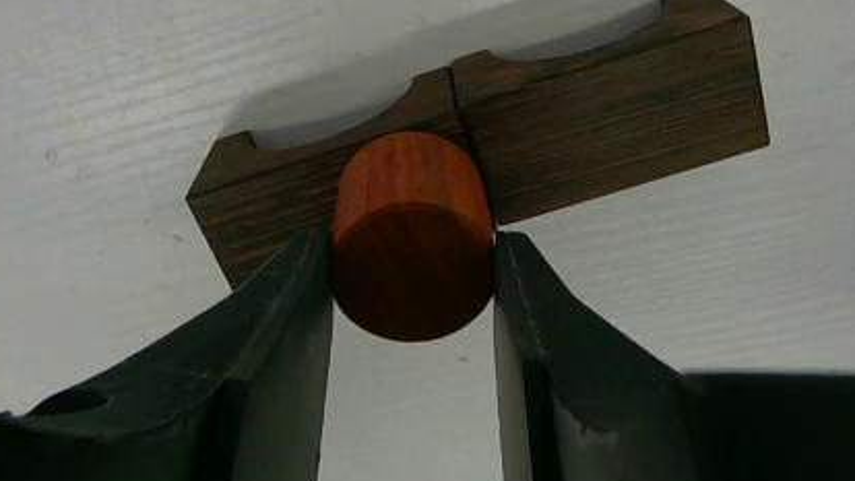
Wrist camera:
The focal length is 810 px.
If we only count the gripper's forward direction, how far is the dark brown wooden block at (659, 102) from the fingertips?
That'd be 0.037 m.
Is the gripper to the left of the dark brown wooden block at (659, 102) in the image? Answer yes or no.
yes
